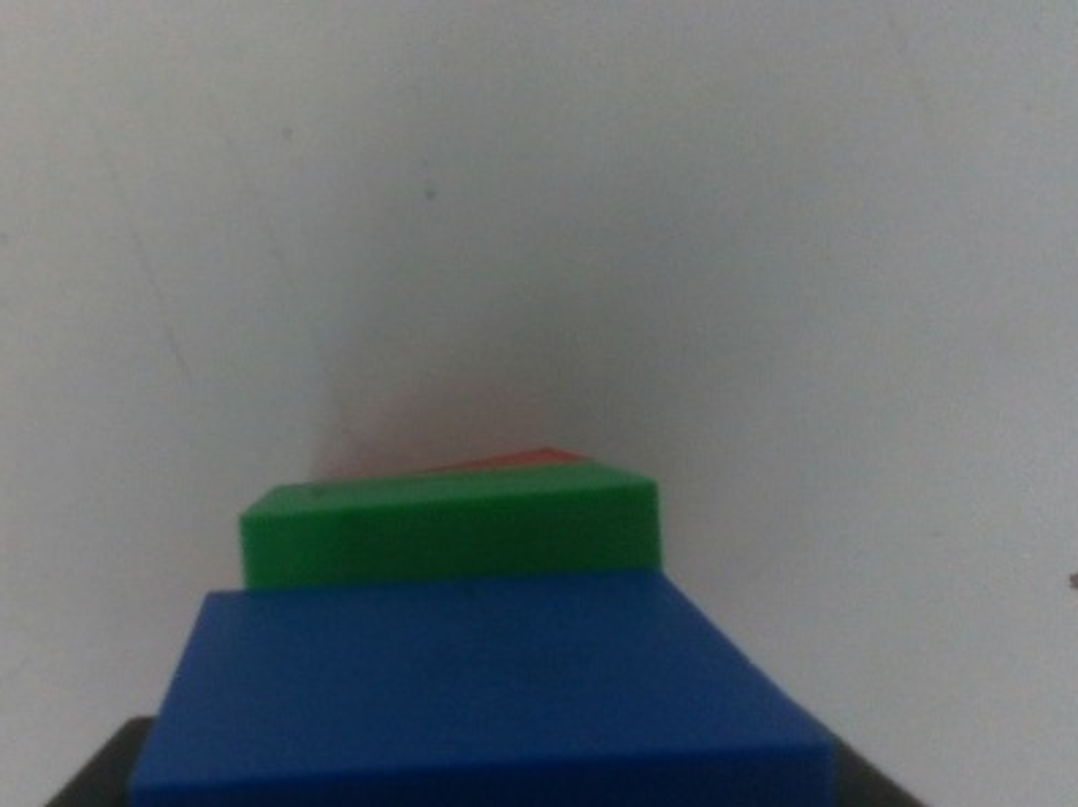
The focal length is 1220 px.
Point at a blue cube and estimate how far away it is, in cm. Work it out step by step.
Position in the image: (486, 775)
Edges: (136, 773), (832, 773)
Span in the image = 832 - 136 = 696 px
Physical span ~ 5.7 cm
Depth = focal length * physical span / span in the image = 1220 * 5.7 / 696 = 10.0 cm
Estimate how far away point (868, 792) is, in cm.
9.6
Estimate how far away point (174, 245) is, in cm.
23.7
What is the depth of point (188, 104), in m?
0.234
